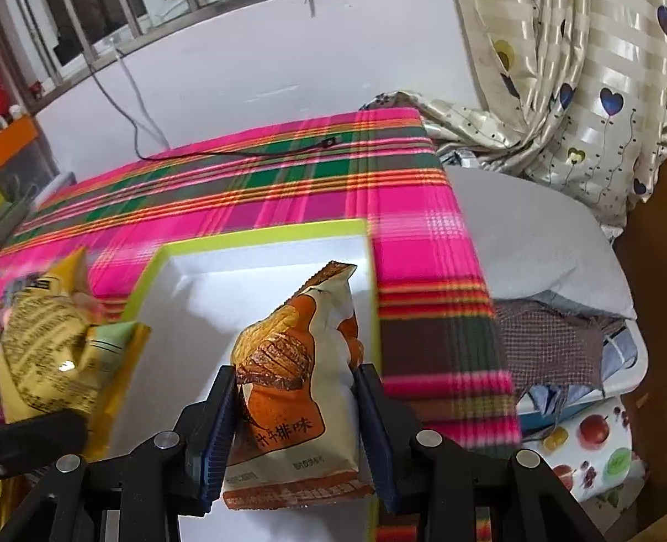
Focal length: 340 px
Point (x=84, y=379) is less than 0.04 m from camera, true?
[A] No
[B] Yes
=> A
What's the distance from my viewpoint to point (x=258, y=154)?
[A] 0.799 m
[B] 1.645 m
[C] 0.388 m
[D] 3.387 m
=> C
Depth-wise, point (x=464, y=39) or point (x=234, y=291): which comes first?
[A] point (x=464, y=39)
[B] point (x=234, y=291)
=> B
At what distance from the camera does point (x=203, y=20) appear?
[A] 0.480 m
[B] 0.980 m
[C] 0.235 m
=> A
Depth reading at point (x=292, y=0)?
[A] 0.925 m
[B] 0.455 m
[C] 0.224 m
=> B
please estimate depth for point (x=518, y=329)
[A] 0.866 m
[B] 1.706 m
[C] 3.364 m
[D] 0.439 m
=> D
